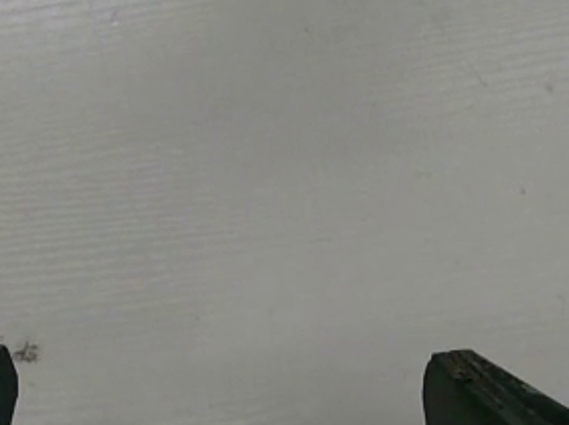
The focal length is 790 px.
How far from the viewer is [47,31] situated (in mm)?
280

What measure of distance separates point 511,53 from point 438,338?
0.110 metres

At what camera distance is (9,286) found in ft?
0.934

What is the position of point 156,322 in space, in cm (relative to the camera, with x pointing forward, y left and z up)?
(29.2, 4.8, -4.1)

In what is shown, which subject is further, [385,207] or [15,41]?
[385,207]

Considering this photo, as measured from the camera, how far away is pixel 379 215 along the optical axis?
0.300 m

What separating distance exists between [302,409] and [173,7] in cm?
15.7

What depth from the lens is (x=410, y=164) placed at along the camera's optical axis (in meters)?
0.300

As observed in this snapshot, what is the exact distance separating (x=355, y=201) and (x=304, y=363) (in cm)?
6.4

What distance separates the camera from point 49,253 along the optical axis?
286 mm

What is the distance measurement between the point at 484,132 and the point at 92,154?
145 millimetres

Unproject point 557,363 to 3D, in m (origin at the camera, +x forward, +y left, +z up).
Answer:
(0.313, -0.108, -0.060)

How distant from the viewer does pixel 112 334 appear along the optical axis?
0.291 meters

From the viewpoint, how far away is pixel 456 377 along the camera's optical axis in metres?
0.132

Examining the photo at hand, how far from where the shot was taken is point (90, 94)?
0.283 metres

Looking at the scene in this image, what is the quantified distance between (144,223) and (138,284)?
0.074 ft

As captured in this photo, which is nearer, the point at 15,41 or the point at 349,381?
the point at 15,41

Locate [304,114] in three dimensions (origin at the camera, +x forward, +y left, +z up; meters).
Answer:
(0.293, -0.007, 0.035)

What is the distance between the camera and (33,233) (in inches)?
11.20

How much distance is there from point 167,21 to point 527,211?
0.498 ft
